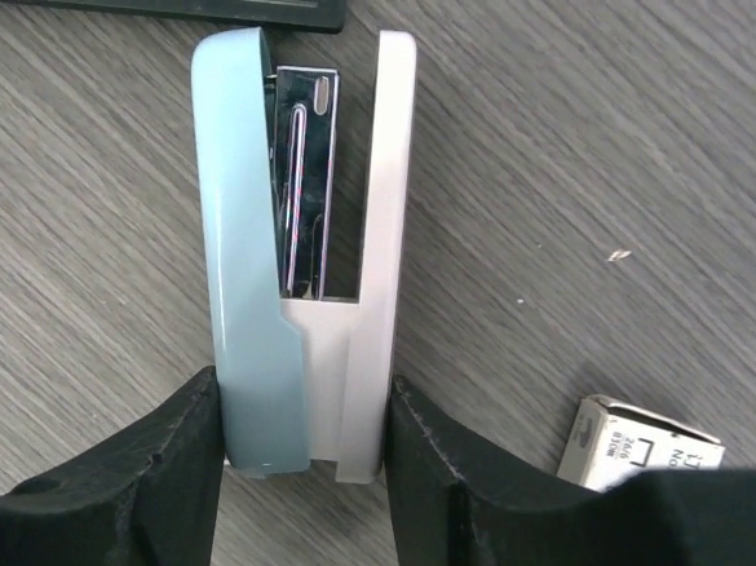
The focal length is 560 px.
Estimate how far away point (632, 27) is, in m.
0.140
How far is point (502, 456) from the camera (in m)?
0.088
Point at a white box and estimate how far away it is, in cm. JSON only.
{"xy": [628, 440], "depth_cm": 13.5}
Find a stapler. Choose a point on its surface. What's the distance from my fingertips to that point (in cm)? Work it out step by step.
Where the fingertips would meet: pixel (303, 385), depth ≈ 14.9 cm
Stapler: pixel (304, 341), depth ≈ 12.4 cm
Ahead = object depth - fingertip depth = 12.4 - 14.9 = -2.5 cm
Right of the fingertips ≈ 0.1 cm
Down from the fingertips ≈ -1.3 cm
Straight-line distance = sqrt(ahead^2 + right^2 + down^2) = sqrt((-2.5)^2 + 0.1^2 + (-1.3)^2) = 2.8 cm
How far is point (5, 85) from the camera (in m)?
0.148
